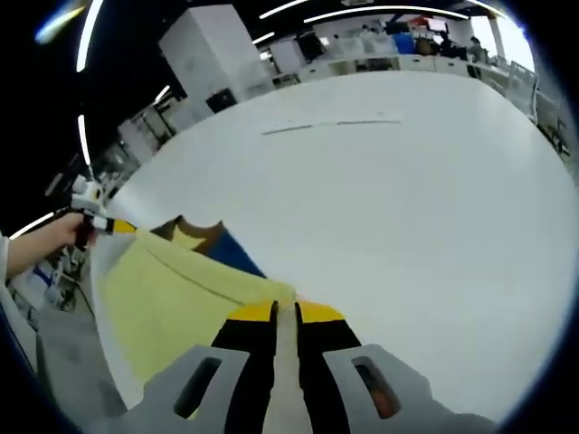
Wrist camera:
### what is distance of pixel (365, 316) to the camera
Roughly 109 mm.

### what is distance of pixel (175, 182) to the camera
Roughly 456 mm.

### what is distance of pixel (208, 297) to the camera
Roughly 162 mm.

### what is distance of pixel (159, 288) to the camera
Roughly 199 mm.

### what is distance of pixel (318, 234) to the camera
Roughly 170 mm.

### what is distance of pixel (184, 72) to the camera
Roughly 2175 mm.

